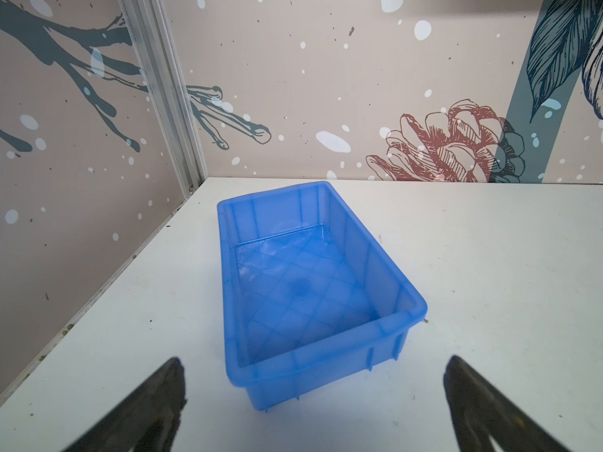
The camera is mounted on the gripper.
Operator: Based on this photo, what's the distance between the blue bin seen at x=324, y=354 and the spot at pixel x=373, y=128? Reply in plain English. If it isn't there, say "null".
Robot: The 3D distance between the blue bin seen at x=324, y=354 and the spot at pixel x=373, y=128 comes to 38.3 centimeters.
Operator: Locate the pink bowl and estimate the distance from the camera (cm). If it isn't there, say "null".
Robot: null
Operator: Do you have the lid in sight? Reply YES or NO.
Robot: NO
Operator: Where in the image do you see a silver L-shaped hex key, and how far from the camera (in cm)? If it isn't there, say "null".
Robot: null
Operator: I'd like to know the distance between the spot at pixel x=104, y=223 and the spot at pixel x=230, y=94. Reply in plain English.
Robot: Straight-line distance, the spot at pixel x=104, y=223 to the spot at pixel x=230, y=94: 26.5 centimeters.
